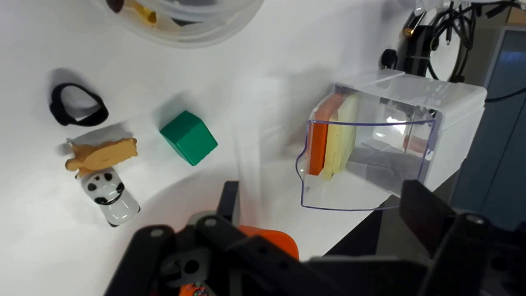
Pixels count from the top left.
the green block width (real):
4.2cm
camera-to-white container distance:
34.4cm
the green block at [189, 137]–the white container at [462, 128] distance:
30.3cm
